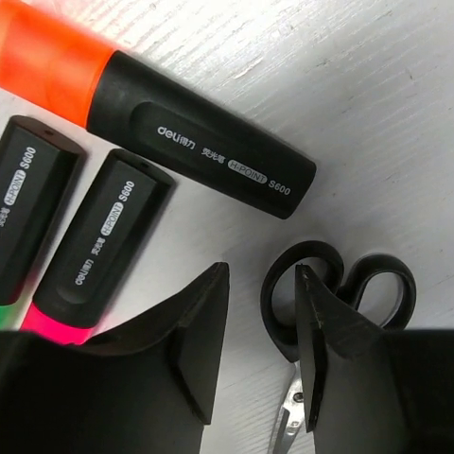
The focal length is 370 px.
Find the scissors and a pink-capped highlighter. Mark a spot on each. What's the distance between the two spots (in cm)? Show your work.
Scissors: at (372, 265), depth ≈ 14.9 cm
Pink-capped highlighter: at (128, 193), depth ≈ 12.9 cm
Offset across the image ≈ 9.4 cm
Depth offset = 14.9 - 12.9 = 2.0 cm
Straight-line distance = √(offset across the image² + depth offset²) = √(9.4² + 2.0²) = 9.6 cm
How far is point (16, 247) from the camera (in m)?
0.134
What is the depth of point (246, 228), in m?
0.147
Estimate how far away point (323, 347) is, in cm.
7.2
